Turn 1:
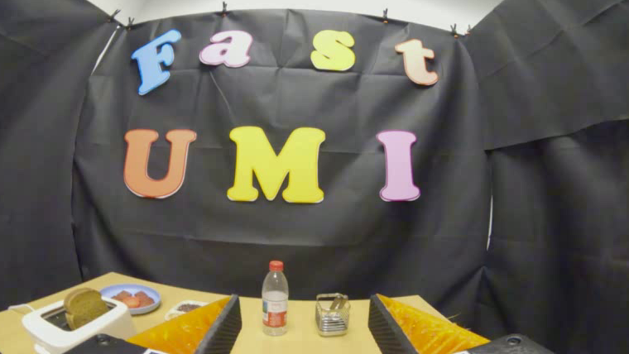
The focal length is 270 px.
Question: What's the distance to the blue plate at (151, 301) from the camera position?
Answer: 22.7 inches

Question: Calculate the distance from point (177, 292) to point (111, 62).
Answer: 48.1 inches

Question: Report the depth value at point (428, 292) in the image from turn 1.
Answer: 35.8 inches

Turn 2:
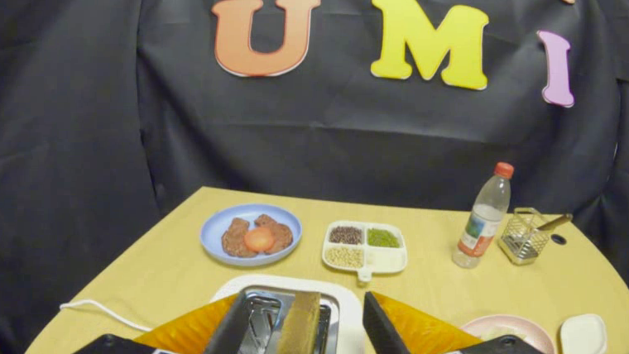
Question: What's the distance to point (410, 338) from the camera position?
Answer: 3.4 inches

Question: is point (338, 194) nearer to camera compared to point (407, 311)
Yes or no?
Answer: No

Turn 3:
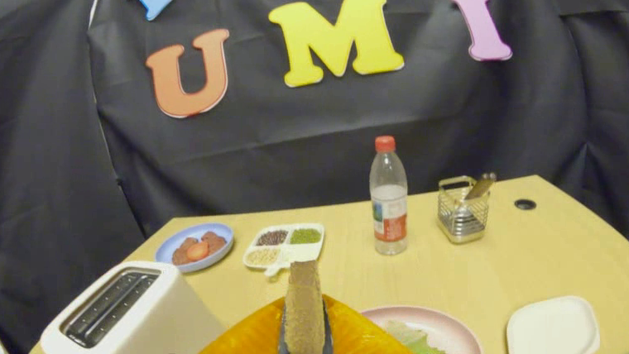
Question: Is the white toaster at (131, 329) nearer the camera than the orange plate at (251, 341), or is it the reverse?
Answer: The orange plate

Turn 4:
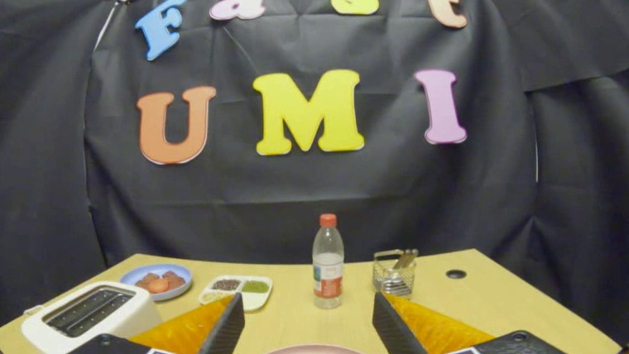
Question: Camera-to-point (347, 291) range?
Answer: 22.7 inches

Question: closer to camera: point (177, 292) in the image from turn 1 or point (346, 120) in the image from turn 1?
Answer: Point (177, 292) in the image from turn 1

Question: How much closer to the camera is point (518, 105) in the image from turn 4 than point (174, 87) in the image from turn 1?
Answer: 8.8 inches

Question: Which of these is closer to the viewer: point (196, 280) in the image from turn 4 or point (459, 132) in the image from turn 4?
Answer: Point (196, 280) in the image from turn 4

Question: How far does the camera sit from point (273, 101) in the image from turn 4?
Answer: 33.9 inches

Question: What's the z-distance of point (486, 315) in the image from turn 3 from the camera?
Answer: 10.1 inches

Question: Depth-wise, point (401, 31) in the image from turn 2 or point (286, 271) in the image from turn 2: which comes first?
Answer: Point (286, 271) in the image from turn 2

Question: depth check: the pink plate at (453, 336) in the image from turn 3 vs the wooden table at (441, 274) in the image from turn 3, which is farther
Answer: The wooden table

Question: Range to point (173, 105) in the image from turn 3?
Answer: 30.8 inches

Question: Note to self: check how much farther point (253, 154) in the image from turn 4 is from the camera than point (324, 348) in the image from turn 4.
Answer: 21.3 inches

